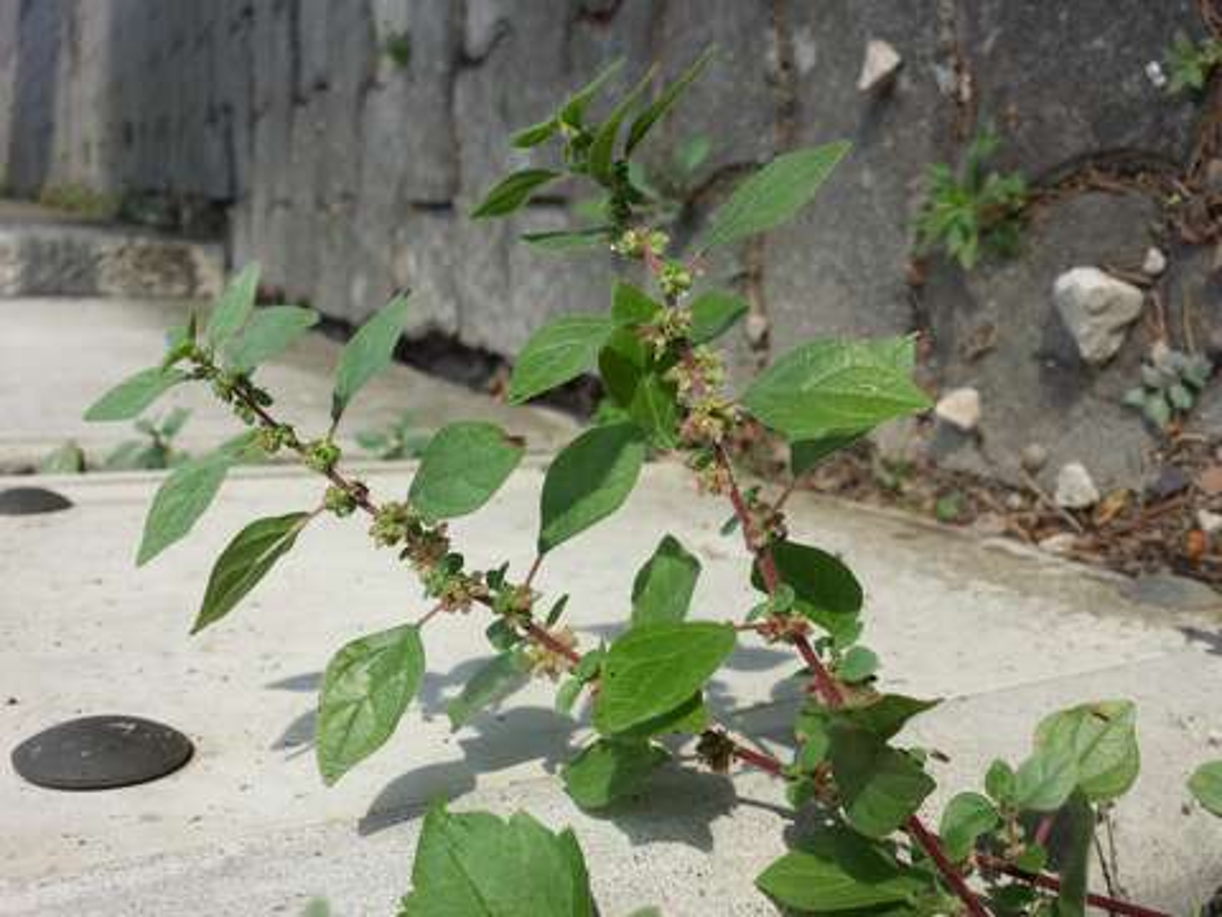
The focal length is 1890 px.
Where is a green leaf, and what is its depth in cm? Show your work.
Location: (833, 388)
Endpoints: (744, 401), (910, 378)
Span in pixels = sqrt((910 - 744)^2 + (401 - 378)^2) = 168 px
True span ≈ 2.8 cm
Distance from the camera = focal length * true span / span in pixels = 1890 * 2.8 / 168 = 31.5 cm
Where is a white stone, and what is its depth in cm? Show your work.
Location: (1095, 312)
Endpoints: (1078, 268), (1113, 355)
Span in pixels = sqrt((1113 - 1078)^2 + (355 - 268)^2) = 94 px
True span ≈ 2.8 cm
Distance from the camera = focal length * true span / span in pixels = 1890 * 2.8 / 94 = 56.3 cm
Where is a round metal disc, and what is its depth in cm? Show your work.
Location: (100, 752)
Endpoints: (14, 760), (192, 747)
Span in pixels = sqrt((192 - 14)^2 + (760 - 747)^2) = 178 px
True span ≈ 3.7 cm
Distance from the camera = focal length * true span / span in pixels = 1890 * 3.7 / 178 = 39.3 cm
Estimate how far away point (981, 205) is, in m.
0.597
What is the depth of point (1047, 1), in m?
0.579
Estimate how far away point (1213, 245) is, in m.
0.534
